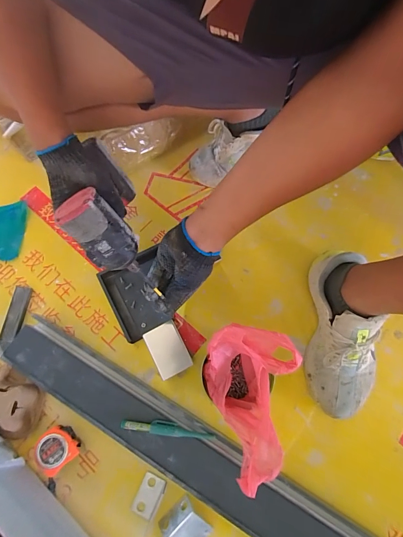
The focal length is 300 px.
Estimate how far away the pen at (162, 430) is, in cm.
49.4
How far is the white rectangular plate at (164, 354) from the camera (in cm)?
55.7
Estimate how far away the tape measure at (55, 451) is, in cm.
50.4
